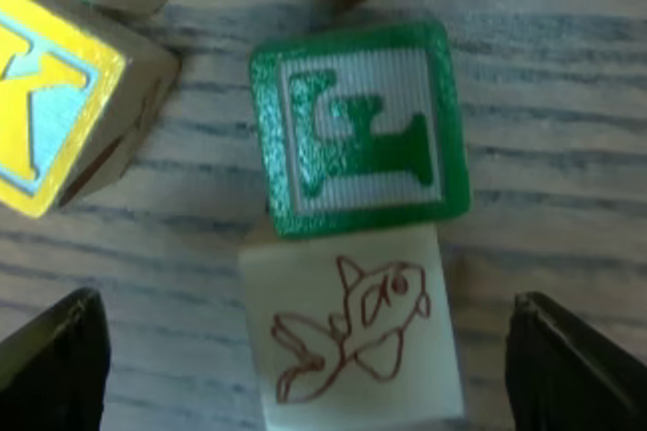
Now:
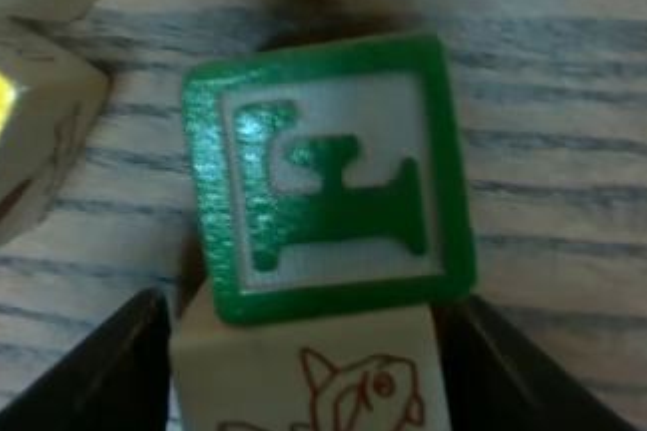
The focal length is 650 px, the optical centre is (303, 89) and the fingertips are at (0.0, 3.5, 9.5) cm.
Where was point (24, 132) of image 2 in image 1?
[126, 96]
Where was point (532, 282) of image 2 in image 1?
[521, 229]
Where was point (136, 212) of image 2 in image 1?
[199, 169]
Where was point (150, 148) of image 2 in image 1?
[210, 118]
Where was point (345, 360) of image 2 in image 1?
[370, 266]
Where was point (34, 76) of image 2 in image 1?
[136, 52]
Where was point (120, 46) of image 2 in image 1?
[188, 35]
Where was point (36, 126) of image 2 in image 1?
[133, 93]
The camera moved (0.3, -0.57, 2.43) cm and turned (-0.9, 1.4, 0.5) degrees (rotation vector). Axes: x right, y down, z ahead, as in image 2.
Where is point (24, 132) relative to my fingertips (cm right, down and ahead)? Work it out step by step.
In image 1: (126, 96)
Lens distortion: small
Corrected for the turn = (126, 96) rotated by (0.9, -1.4, -0.5) degrees = (109, 87)
Shift in x = 109 - 24 = 85 px
Pixels from centre = 109 - 303 = -194 px
Depth = (focal length * move right - pixels from centre * move ahead) / shift = (650 * 0.3 - (-194) * 2.43) / 85 = (195 - (-471.42)) / 85 = 666.42 / 85 = 7.8 cm
Right of the camera = (x - centre x) * depth / focal length = (24 - 303) * 7.8 / 650 = -3.3 cm
Down from the camera = (y - centre y) * depth / focal length = (132 - 89) * 7.8 / 650 = 0.5 cm
From the fingertips = (right, down, depth) - fingertips = (-3.3, 0.5, 7.8) - (0.0, 3.5, 9.5) = (-3.3, -3.0, -1.7) cm
If I closed now, would that point be between the fingertips? no
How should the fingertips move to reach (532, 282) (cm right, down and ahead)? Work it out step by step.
In image 1: (521, 229)
Lens distortion: small
Corrected for the turn = (521, 229) rotated by (0.9, -1.4, -0.5) degrees = (504, 215)
Shift in y = 215 - 282 = -67 px
Pixels from centre = 215 - 89 = 126 px
Depth = (focal length * move down - pixels from centre * move ahead) / shift = (650 * (-0.57) - 126 * 2.43) / (-67) = (-370.5 - 306.18) / (-67) = -676.68 / (-67) = 10.1 cm
Right of the camera = (x - centre x) * depth / focal length = (532 - 303) * 10.1 / 650 = 3.6 cm
Down from the camera = (y - centre y) * depth / focal length = (282 - 89) * 10.1 / 650 = 3.0 cm
From the fingertips = (right, down, depth) - fingertips = (3.6, 3.0, 10.1) - (0.0, 3.5, 9.5) = (3.6, -0.5, 0.6) cm
If I closed now, would that point be between the fingertips? maybe
